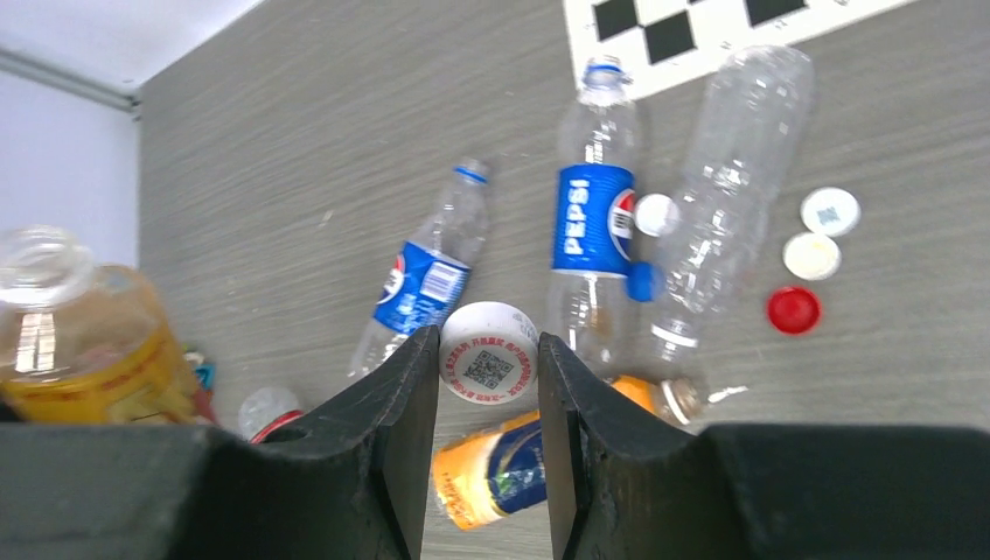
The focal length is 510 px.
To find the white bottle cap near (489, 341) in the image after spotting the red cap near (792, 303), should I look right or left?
left
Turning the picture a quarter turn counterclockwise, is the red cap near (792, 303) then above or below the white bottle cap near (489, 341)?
above
